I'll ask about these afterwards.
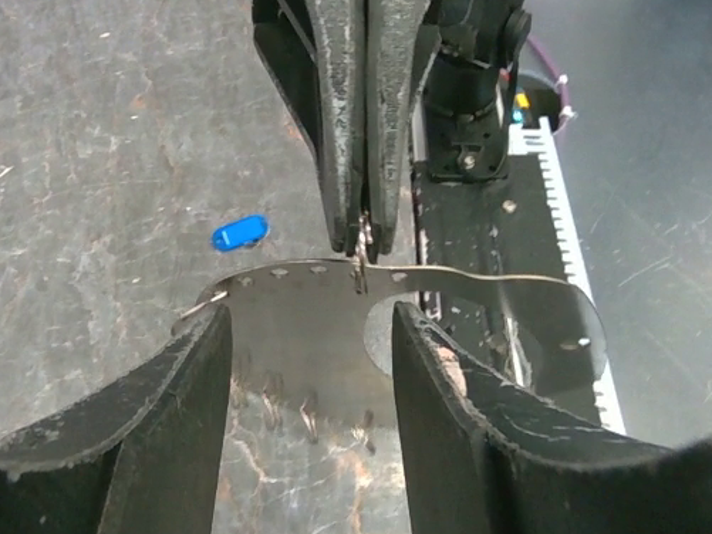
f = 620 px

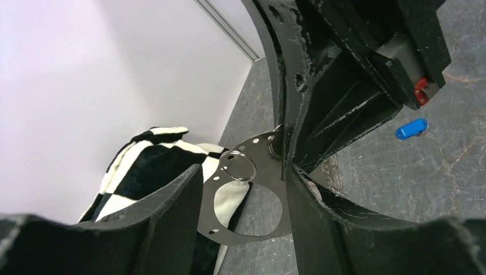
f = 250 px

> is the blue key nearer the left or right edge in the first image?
left
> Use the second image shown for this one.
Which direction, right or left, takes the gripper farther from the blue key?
left
